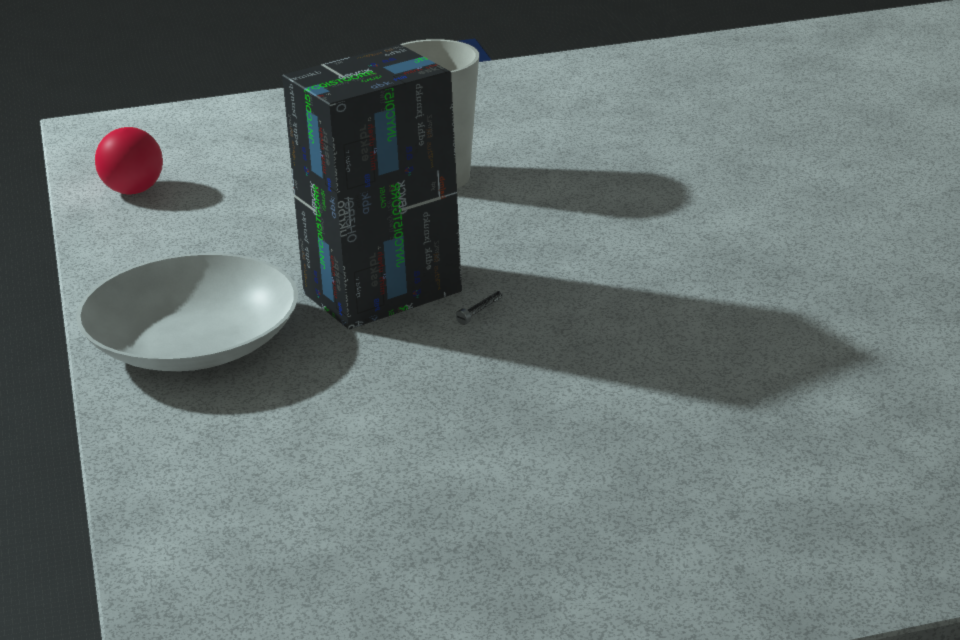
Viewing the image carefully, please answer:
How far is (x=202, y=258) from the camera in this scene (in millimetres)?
1346

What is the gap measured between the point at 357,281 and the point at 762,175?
40.3cm

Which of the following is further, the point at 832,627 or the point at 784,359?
the point at 784,359

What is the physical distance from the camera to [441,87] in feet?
4.138

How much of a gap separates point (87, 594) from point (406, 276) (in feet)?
3.487

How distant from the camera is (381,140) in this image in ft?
4.104

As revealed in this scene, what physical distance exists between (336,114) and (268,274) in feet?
0.524

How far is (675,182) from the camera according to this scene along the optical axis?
4.925 feet

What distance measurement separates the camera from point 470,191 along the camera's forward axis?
150.1 centimetres

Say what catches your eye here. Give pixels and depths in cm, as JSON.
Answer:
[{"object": "bolt", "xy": [467, 313], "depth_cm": 129.7}, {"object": "box", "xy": [374, 183], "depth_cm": 126.2}]

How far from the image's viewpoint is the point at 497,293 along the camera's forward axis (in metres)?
1.325

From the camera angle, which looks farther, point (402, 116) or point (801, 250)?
point (801, 250)

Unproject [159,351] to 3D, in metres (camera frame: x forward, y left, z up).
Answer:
(1.277, 0.228, -0.022)

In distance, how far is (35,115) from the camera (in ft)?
11.753

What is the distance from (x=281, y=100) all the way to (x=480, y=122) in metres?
0.201

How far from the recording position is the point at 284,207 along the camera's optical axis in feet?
4.882

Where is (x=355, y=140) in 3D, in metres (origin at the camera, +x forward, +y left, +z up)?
(1.239, 0.086, 0.124)

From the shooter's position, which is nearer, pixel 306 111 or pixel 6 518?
pixel 306 111
